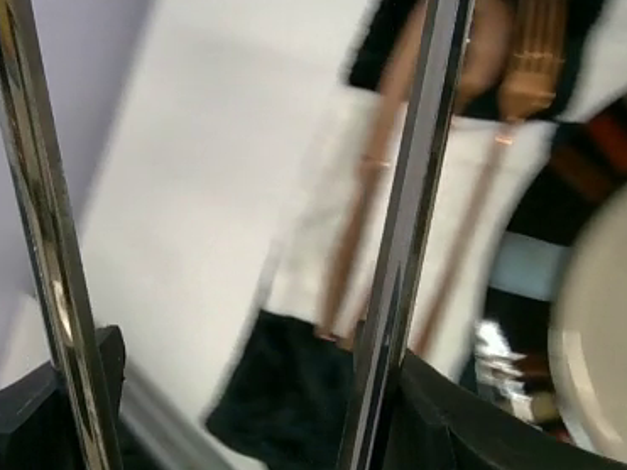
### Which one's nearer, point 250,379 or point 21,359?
point 250,379

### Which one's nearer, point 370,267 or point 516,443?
point 516,443

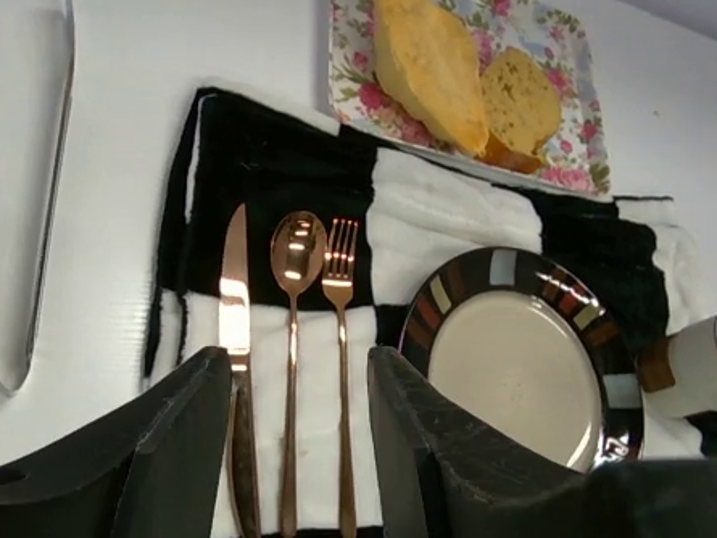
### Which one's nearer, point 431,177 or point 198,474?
point 198,474

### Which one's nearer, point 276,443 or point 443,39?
point 276,443

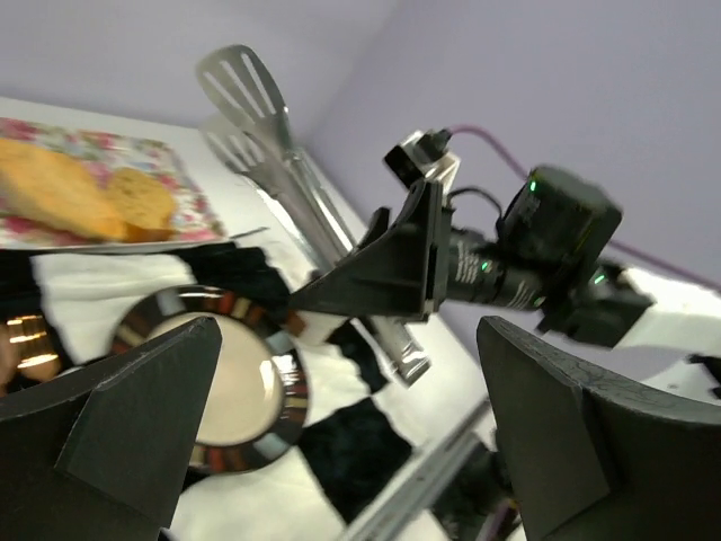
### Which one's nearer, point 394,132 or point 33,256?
point 33,256

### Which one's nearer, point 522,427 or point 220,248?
point 522,427

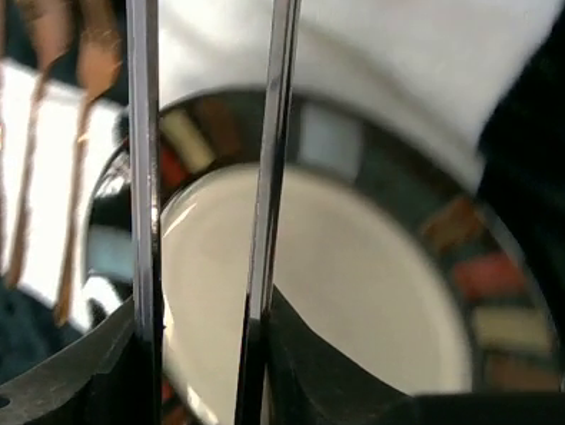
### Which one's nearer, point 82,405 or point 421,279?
point 82,405

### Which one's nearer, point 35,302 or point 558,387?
point 558,387

